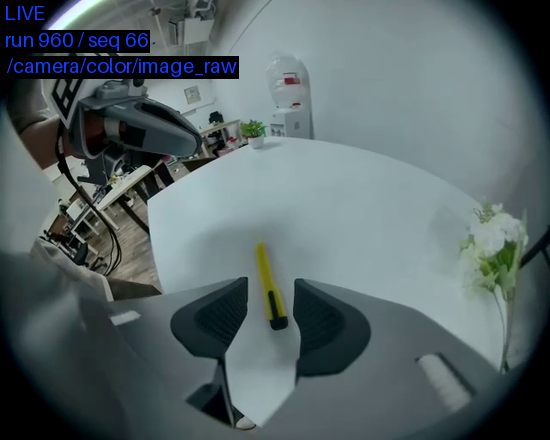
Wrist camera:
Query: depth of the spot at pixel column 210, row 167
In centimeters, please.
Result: 40.0
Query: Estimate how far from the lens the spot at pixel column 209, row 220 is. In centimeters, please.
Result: 22.1
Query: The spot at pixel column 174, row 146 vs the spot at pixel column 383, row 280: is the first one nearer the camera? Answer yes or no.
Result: yes
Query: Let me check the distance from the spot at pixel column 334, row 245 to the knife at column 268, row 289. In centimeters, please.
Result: 10.0
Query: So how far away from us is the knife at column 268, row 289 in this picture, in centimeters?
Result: 12.3
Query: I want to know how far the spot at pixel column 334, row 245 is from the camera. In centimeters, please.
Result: 16.0
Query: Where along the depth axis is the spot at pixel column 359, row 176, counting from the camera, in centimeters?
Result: 26.2
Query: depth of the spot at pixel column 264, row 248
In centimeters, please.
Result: 15.7
